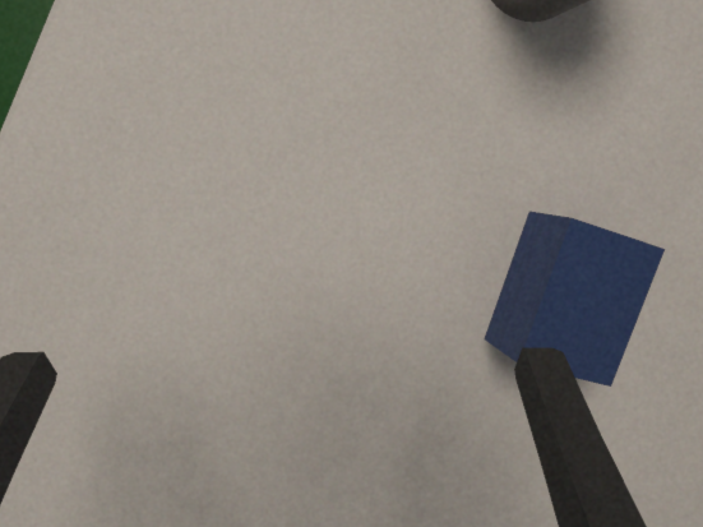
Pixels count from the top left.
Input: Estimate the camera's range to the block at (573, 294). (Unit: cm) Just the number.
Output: 14.3
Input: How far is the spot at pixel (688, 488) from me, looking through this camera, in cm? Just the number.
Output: 19.2
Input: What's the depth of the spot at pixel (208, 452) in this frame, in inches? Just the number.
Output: 5.9
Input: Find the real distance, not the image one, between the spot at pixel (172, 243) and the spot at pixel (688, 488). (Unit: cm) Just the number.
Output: 20.0
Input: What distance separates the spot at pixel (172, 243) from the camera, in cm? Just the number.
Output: 13.8
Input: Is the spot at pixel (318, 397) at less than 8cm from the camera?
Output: No
